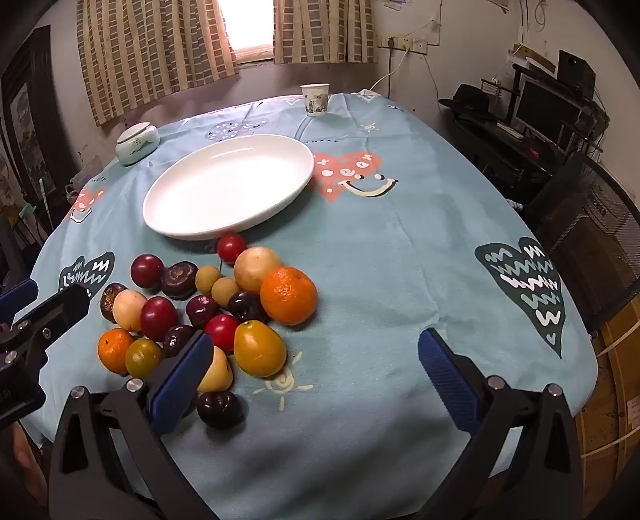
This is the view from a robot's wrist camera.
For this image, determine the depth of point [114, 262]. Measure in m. 0.259 m
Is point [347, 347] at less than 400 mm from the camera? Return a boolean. true
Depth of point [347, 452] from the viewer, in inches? 5.1 in
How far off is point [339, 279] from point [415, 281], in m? 0.073 m
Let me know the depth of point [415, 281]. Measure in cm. 21.7 cm
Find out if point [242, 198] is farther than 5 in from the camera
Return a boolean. true
